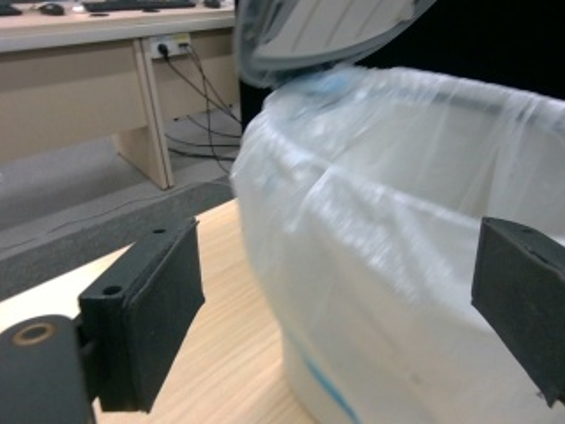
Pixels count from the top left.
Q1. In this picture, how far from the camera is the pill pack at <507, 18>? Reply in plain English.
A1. No pill pack in view, so I can't say.

